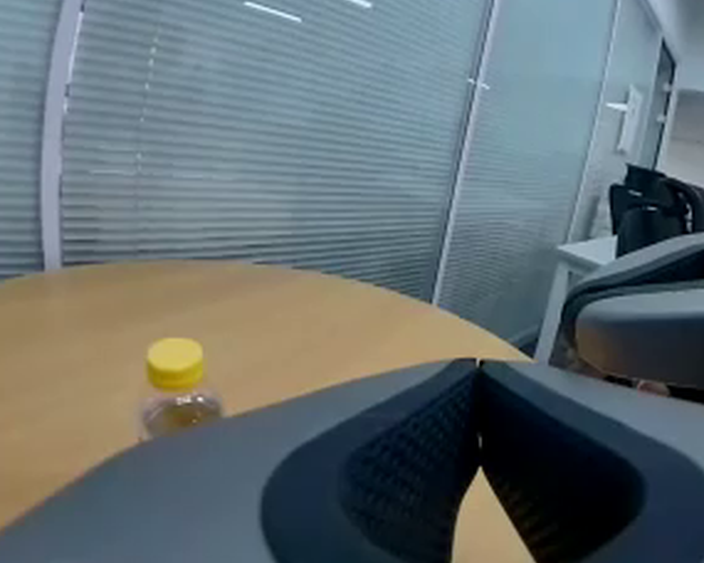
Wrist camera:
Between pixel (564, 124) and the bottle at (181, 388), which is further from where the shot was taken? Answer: pixel (564, 124)
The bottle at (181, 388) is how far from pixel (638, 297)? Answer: 11.2 inches
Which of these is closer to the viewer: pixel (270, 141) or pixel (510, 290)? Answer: pixel (270, 141)
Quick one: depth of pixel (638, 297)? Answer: 3.8 inches
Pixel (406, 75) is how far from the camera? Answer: 37.1 inches
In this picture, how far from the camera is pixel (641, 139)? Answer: 85.4 inches
